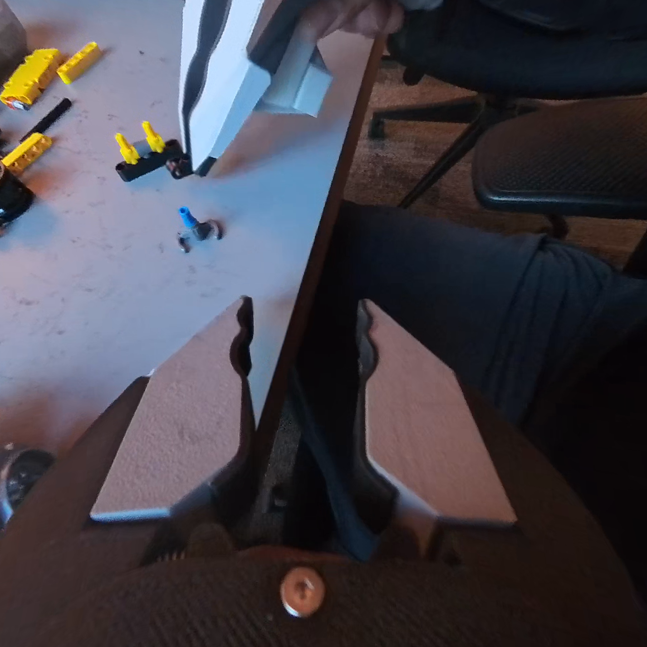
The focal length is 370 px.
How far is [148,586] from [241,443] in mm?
29

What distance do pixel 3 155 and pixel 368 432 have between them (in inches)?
11.88

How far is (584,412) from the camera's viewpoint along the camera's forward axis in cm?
18.4

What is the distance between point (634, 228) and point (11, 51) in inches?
47.18

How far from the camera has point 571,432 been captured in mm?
180

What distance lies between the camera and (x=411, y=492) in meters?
0.066

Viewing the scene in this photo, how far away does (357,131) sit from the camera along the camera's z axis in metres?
0.235

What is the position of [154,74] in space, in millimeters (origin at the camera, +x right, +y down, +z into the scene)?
(-123, -178, 264)

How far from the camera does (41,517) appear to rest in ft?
0.193

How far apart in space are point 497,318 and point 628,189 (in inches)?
4.02

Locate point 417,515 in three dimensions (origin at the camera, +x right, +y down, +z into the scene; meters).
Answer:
(0.016, 0.034, 0.064)

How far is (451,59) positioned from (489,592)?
823 millimetres

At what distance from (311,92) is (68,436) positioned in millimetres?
191

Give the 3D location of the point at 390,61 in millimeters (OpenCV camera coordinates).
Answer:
(232, -921, 1345)

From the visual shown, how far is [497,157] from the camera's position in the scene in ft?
0.849

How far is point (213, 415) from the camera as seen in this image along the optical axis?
8.0 cm

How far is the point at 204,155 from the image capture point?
0.182 metres

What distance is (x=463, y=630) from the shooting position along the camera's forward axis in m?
0.046
